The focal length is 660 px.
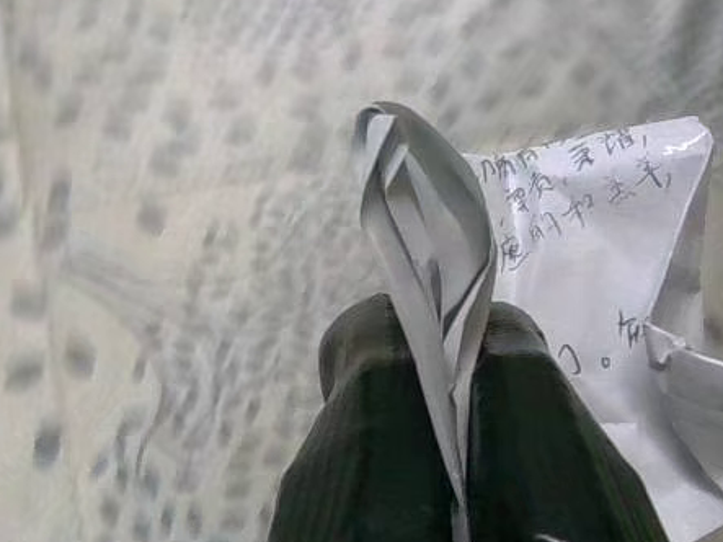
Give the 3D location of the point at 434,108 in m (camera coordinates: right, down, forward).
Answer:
(0.021, -0.046, 0.190)

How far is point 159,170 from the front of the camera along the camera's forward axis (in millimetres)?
168

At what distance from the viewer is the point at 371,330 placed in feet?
0.241

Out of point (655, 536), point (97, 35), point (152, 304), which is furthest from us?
point (97, 35)

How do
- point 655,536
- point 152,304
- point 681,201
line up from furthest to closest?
point 152,304 > point 681,201 > point 655,536

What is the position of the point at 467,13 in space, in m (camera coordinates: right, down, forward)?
(0.034, -0.082, 0.213)

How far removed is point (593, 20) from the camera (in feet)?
0.722

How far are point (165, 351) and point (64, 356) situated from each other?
2.1 cm

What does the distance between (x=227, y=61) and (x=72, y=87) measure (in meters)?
0.041

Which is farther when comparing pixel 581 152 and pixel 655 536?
pixel 581 152

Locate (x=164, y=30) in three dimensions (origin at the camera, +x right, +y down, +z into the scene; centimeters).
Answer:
(-5.6, -6.8, 19.3)

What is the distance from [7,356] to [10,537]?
1.47 inches

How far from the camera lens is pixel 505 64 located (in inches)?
8.02

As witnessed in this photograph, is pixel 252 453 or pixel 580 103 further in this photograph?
pixel 580 103

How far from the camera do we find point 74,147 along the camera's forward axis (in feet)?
0.553

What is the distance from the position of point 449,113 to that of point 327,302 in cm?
7.1

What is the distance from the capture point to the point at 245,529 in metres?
0.129

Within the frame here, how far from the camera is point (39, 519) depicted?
12.5cm

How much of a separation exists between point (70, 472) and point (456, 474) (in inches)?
3.85

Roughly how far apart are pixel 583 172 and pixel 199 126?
102mm

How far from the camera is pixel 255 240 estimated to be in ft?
0.532

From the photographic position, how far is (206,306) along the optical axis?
152mm

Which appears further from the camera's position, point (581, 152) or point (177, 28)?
point (177, 28)
